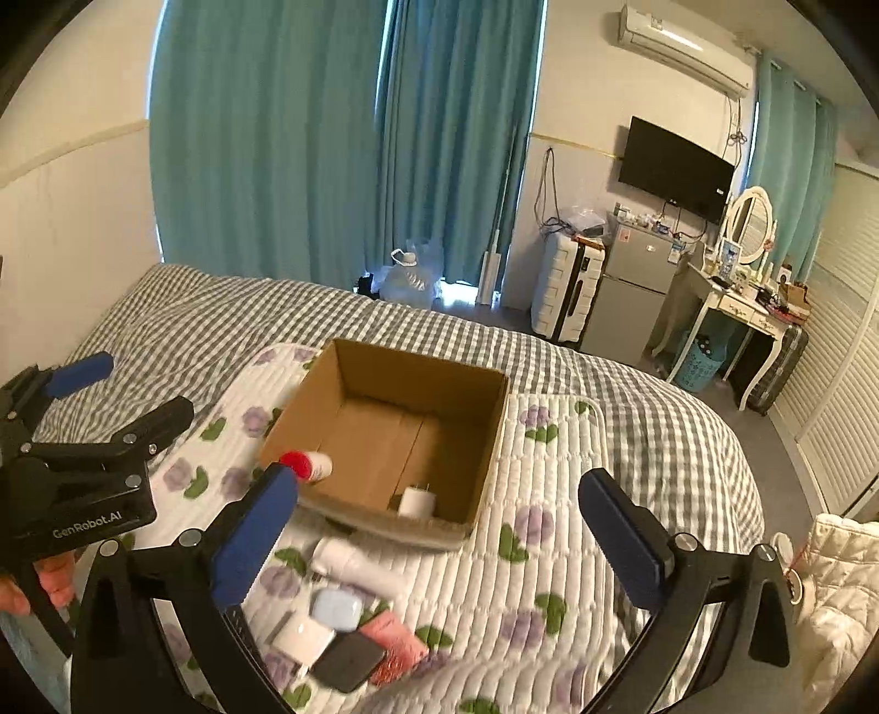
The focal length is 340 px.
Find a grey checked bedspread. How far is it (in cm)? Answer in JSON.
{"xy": [193, 319], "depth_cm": 48.2}
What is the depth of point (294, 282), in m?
0.68
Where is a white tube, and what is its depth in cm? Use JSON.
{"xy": [357, 561], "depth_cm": 29.9}
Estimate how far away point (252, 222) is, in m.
1.13
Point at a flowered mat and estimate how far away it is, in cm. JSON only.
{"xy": [550, 550], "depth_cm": 30.5}
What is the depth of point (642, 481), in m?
0.32
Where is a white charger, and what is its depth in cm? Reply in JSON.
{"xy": [416, 501], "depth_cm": 36.4}
